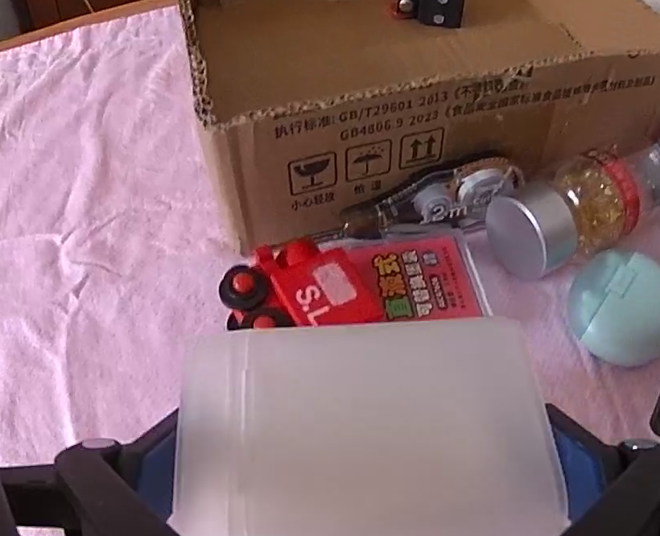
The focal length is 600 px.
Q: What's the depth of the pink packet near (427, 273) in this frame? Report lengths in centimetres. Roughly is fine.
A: 25
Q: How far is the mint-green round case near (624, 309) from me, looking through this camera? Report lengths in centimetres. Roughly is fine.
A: 22
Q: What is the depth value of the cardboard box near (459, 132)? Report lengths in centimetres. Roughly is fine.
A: 25
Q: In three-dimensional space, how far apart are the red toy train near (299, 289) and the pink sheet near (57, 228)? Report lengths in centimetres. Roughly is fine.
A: 15
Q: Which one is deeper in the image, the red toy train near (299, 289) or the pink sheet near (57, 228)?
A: pink sheet
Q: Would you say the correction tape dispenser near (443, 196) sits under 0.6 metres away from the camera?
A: Yes.
